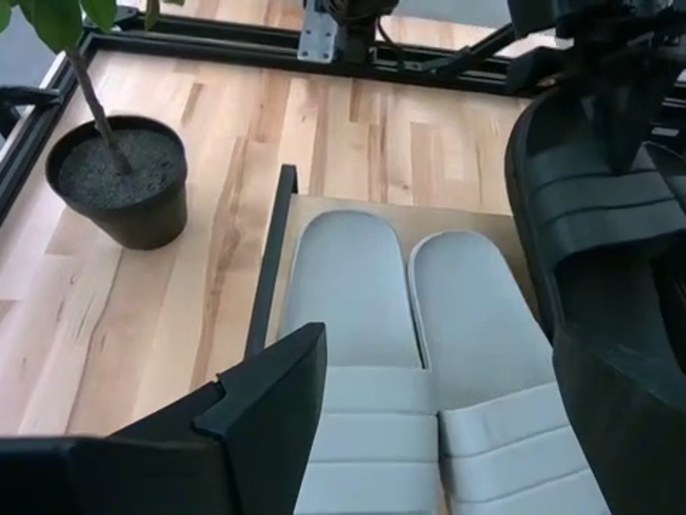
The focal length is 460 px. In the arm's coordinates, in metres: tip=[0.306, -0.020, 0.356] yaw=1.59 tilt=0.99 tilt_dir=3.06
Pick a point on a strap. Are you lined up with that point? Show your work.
Strap: at (372, 467)
Going straight down, the gripper lands at: (373, 485)
Error right in the picture ≈ -0.002 m
Error up in the picture ≈ 0.009 m
Picture right, in the arm's axes = (cos(yaw), sin(yaw)) = (cos(1.59), sin(1.59)) = (-0.019, 1.000)
Picture up, in the arm's axes = (-sin(yaw), cos(yaw)) = (-1.000, -0.019)
Move = error right · picture right + error up · picture up = -0.002 · (-0.019, 1.000) + 0.009 · (-1.000, -0.019) = (-0.009, -0.002) m
New position = tip + move = (0.306, -0.020) + (-0.009, -0.002) = (0.297, -0.022) m
Length of the move = √((-0.009)² + (-0.002)²) = 0.009 m
Lined up (within 0.02 m)? 0.009 < 0.02, so yes
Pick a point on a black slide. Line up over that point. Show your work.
Black slide: at (663, 265)
Going straight down, the gripper lands at: (373, 485)
Error right in the picture ≈ 0.216 m
Error up in the picture ≈ 0.157 m
Picture right, in the arm's axes = (cos(yaw), sin(yaw)) = (cos(1.59), sin(1.59)) = (-0.019, 1.000)
Picture up, in the arm's axes = (-sin(yaw), cos(yaw)) = (-1.000, -0.019)
Move = error right · picture right + error up · picture up = 0.216 · (-0.019, 1.000) + 0.157 · (-1.000, -0.019) = (-0.161, 0.213) m
New position = tip + move = (0.306, -0.020) + (-0.161, 0.213) = (0.145, 0.193) m
Length of the move = √((-0.161)² + 0.213²) = 0.267 m
Lined up already (within 0.02 m)? 0.267 ≥ 0.02, so no
